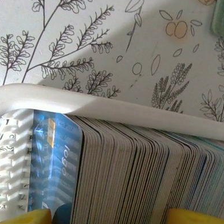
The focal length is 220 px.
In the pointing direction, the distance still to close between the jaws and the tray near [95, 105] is 0.007 m.
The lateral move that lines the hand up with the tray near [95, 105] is 0.006 m left.
